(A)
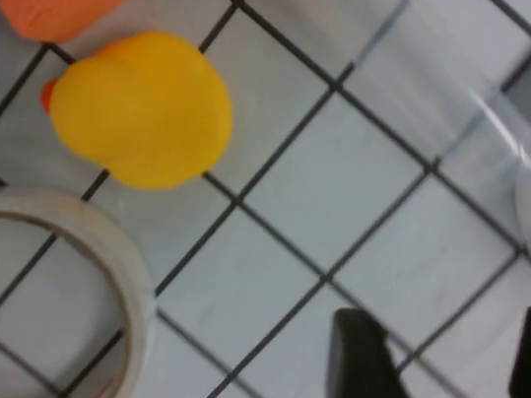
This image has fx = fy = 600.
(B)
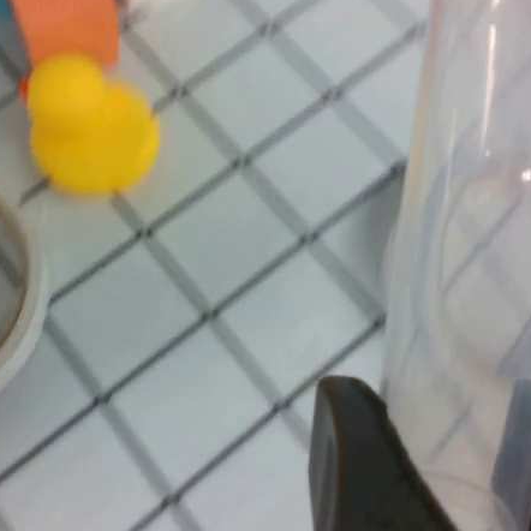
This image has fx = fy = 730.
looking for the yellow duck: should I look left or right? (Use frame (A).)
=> left
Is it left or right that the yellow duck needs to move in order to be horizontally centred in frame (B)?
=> right
